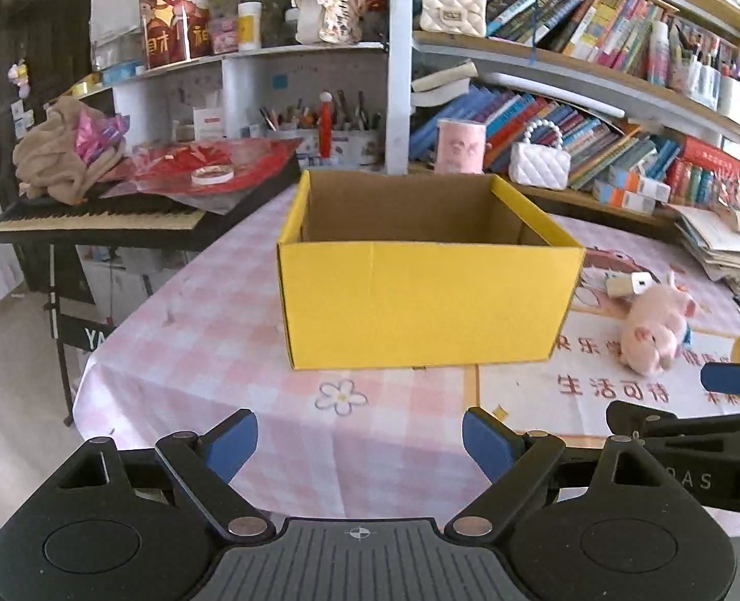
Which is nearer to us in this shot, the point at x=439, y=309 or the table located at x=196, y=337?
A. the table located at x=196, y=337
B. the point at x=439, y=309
B
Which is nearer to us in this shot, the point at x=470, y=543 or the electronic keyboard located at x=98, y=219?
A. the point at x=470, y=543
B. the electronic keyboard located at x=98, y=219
A
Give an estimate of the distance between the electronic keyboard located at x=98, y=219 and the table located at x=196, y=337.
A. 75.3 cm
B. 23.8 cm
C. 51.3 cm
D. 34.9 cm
C
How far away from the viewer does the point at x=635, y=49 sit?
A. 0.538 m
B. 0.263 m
A
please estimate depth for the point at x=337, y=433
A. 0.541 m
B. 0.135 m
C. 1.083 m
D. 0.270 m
D
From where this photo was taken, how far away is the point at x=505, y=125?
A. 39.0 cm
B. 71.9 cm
B
